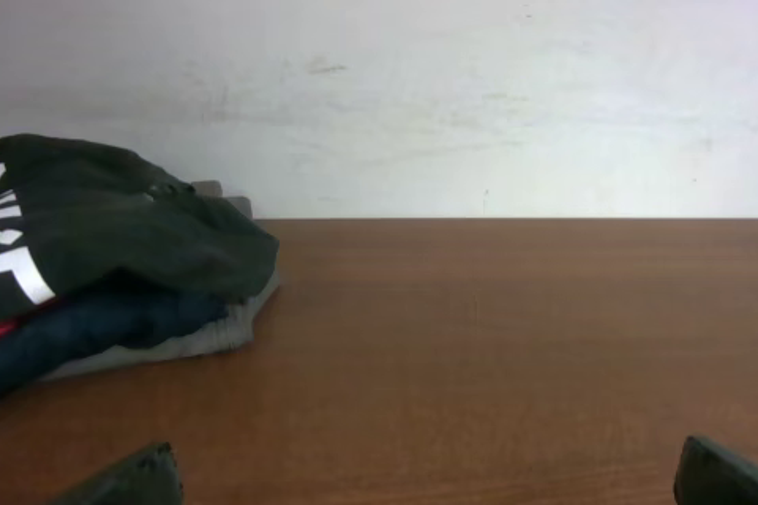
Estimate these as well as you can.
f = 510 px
How far must I translate sideways so my jaws align with the dark fabric near (131, 314)? -> left: 20.1 centimetres
How far must I translate sideways so my jaws align with the cloth near (63, 213)? -> left: 24.0 centimetres
what's the forward distance to the dark fabric near (131, 314) from the fingertips along the approach axis -> approx. 22.5 centimetres
